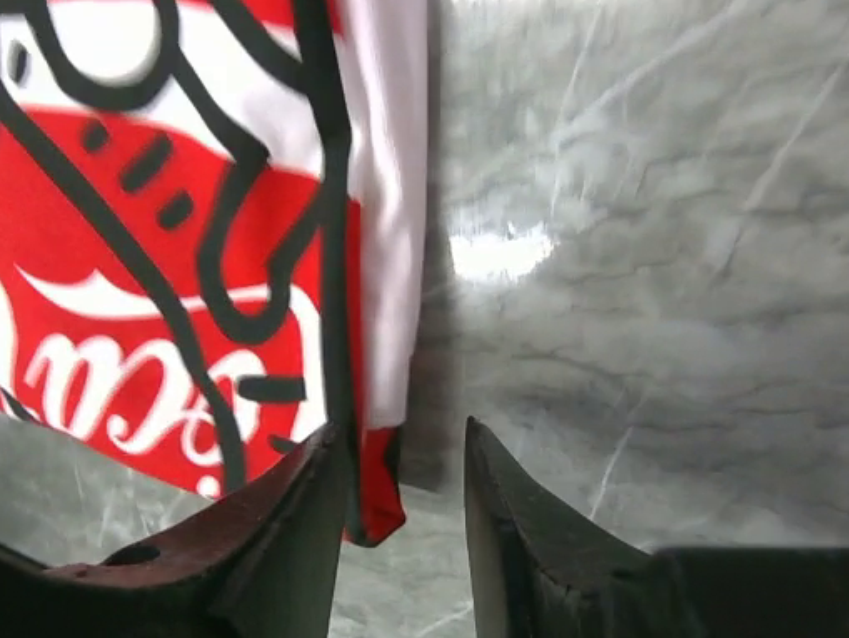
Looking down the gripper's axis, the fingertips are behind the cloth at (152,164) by 5 cm.
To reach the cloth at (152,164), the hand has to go left.
